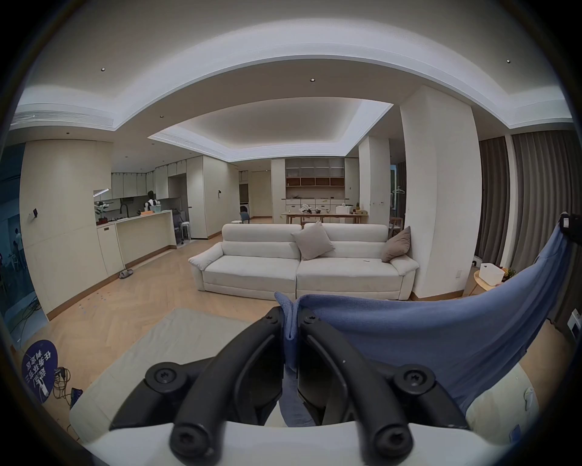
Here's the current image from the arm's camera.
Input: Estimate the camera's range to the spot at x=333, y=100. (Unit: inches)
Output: 84.0 inches
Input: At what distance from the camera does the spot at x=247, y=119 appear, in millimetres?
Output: 2785 millimetres
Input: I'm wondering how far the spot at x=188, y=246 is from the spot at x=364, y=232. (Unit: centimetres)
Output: 407.2 centimetres
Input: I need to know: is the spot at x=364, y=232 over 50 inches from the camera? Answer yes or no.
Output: Yes
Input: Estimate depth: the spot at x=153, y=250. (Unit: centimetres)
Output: 310.4 centimetres
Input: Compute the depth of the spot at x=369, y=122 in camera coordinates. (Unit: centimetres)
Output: 245.1 centimetres
